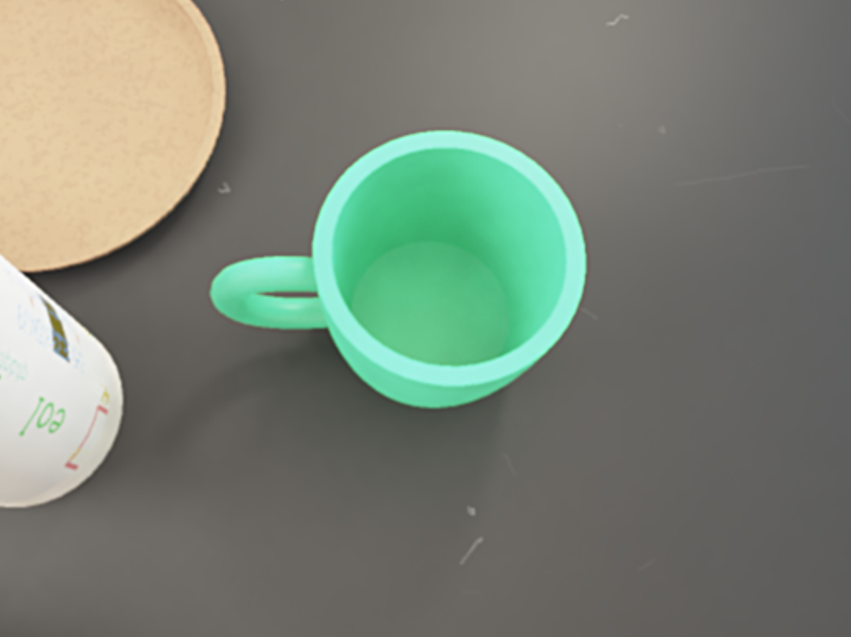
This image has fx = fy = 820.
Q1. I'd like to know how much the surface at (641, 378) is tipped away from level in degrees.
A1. 0°

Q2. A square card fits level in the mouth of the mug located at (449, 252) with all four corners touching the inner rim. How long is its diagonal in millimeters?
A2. 66 mm

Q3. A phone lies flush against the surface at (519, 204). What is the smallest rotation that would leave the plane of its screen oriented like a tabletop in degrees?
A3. 88°

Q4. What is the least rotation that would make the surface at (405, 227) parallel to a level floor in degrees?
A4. 81°

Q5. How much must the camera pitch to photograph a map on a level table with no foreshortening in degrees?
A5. 17°

